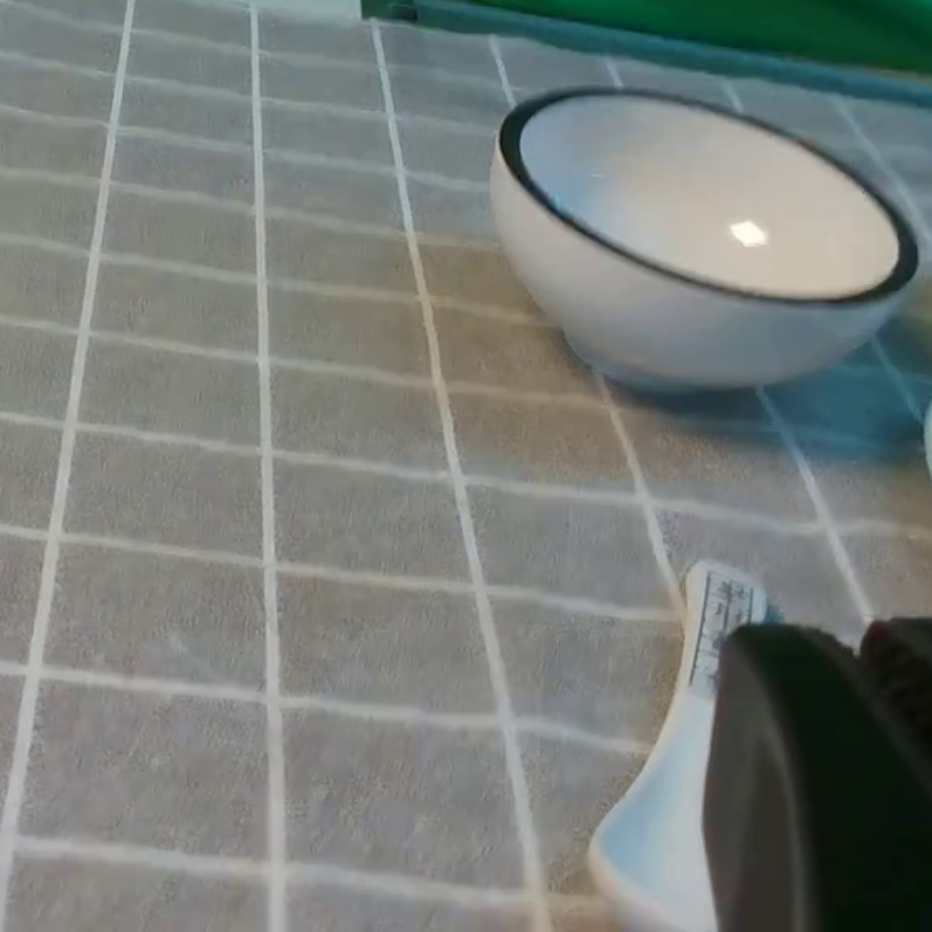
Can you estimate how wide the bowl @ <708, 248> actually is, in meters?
About 0.104 meters across.
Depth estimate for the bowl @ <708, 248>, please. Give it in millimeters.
The camera is 437 millimeters from the bowl @ <708, 248>.
